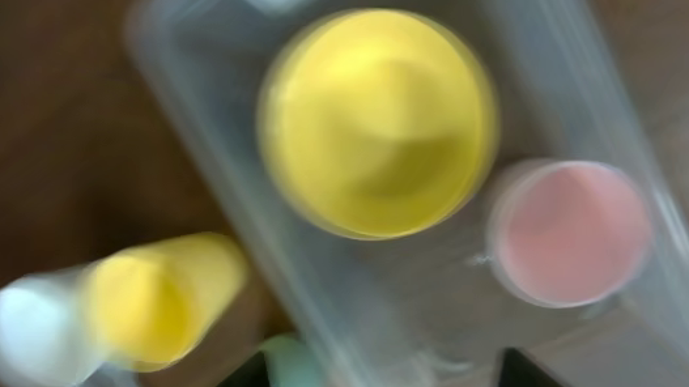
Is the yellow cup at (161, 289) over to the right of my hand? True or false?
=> false
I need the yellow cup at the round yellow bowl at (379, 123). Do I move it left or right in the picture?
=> right
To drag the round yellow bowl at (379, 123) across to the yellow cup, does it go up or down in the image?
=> down
